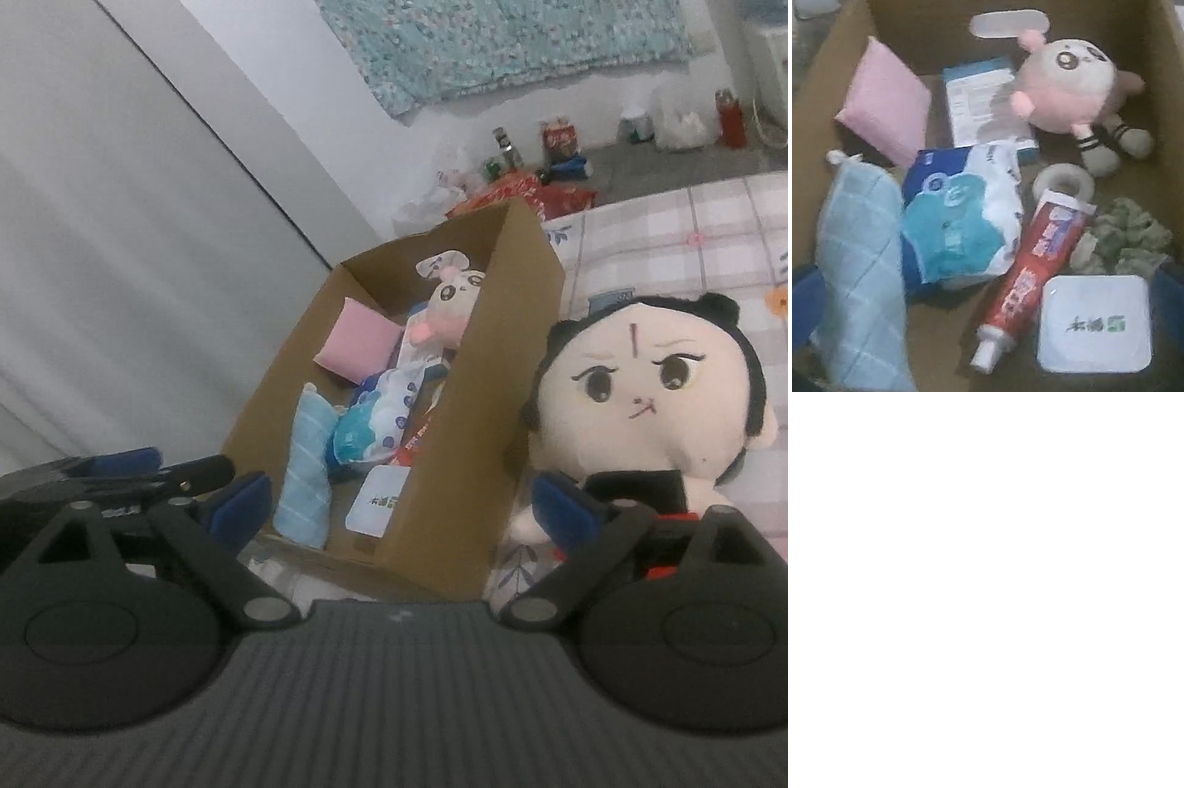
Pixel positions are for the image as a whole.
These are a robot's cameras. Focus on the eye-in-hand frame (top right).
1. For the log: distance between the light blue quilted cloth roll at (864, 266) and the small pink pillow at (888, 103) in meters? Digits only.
0.163
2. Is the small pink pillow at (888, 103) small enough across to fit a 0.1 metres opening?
yes
